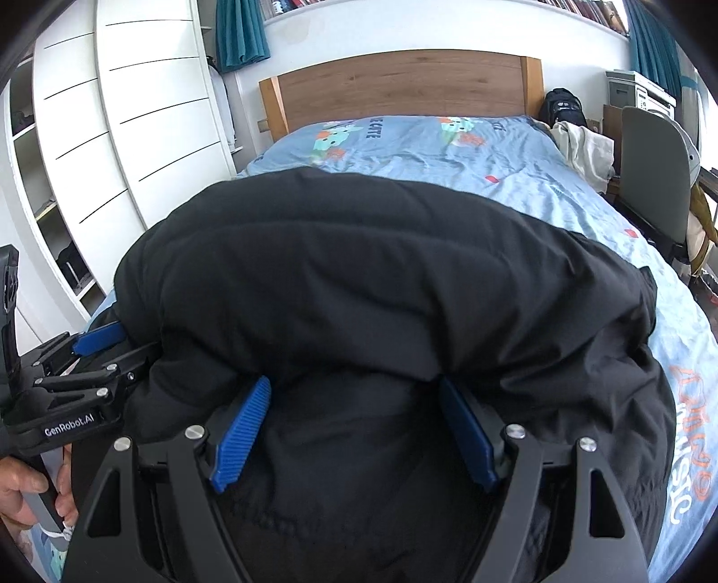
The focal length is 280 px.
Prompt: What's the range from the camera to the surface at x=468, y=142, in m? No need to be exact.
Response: 0.84 m

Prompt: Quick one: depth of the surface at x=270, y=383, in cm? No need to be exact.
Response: 11 cm

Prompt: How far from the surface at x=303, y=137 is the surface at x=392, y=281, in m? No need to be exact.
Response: 1.36 m

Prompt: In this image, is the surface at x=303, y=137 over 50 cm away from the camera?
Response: Yep

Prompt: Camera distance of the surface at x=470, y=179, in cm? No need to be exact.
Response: 63 cm

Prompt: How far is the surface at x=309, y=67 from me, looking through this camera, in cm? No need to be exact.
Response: 111 cm

